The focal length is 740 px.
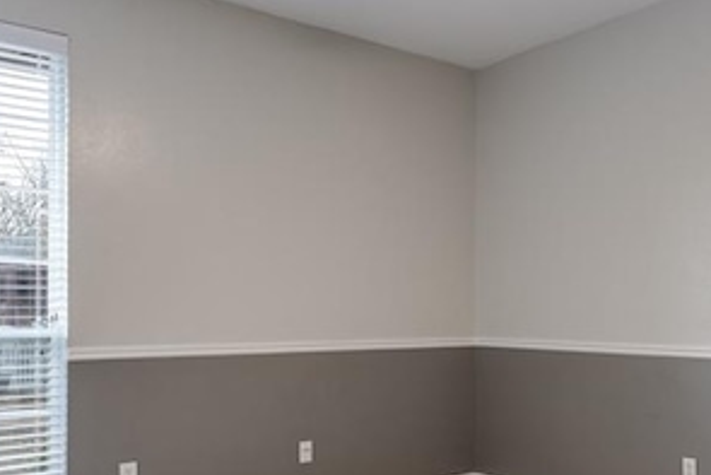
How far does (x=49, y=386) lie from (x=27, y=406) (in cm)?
11

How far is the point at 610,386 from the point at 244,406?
1.93 meters

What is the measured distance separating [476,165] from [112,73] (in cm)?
214

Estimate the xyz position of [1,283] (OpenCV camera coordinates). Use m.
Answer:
(-1.46, 0.22, 3.51)

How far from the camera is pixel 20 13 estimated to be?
361cm

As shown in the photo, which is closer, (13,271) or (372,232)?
(13,271)

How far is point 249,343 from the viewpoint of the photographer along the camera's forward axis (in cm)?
399

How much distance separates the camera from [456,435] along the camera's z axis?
4.56 m

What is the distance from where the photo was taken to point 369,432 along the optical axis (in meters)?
4.27

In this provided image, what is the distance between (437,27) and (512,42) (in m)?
0.47

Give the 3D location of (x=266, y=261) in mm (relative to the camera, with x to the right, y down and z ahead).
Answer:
(-440, 142, 4072)

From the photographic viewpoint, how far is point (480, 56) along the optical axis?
4603 mm

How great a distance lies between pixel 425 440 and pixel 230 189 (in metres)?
1.85

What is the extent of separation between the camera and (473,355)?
468cm

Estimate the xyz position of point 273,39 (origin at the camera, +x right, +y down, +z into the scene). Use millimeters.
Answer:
(-390, -1020, 4194)

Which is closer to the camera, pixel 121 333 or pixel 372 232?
pixel 121 333

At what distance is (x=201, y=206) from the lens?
12.8 ft

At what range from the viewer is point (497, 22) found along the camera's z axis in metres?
4.04

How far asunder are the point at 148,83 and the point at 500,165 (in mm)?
2015

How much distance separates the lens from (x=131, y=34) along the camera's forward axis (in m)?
3.83
